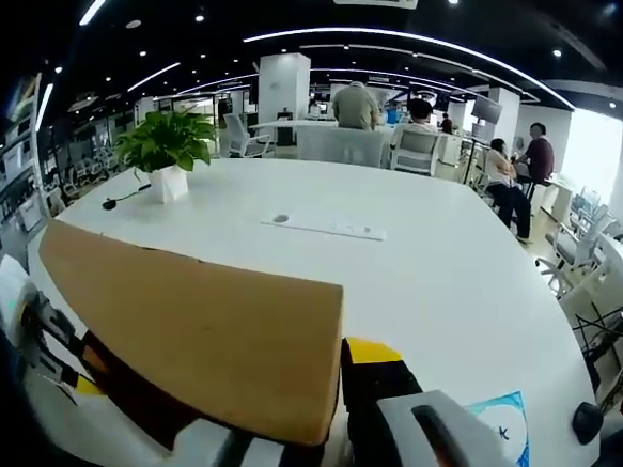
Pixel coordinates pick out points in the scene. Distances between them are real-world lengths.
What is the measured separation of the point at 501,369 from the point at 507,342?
5.7 centimetres

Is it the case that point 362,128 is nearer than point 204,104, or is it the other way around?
point 362,128

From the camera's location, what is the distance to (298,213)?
58.6 cm

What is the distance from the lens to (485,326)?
26.3 centimetres

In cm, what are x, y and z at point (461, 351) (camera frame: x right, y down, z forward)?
(21.0, 16.9, 23.7)

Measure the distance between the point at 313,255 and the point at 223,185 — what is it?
1.758 ft

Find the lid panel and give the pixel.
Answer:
[195, 335]

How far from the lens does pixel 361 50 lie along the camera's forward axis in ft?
13.225

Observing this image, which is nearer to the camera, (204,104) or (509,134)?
(509,134)

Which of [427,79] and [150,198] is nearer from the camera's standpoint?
[150,198]

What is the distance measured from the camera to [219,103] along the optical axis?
5.187m

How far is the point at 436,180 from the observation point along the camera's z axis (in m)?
0.896

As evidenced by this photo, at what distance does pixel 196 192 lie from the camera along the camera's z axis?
0.740m

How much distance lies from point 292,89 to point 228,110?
203.6cm

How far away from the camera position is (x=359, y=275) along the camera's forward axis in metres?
0.387

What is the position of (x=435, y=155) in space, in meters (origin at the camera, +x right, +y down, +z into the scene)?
(1.304, -0.846, 2.042)

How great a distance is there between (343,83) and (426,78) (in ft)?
7.872

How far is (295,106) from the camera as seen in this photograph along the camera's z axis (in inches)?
181.15
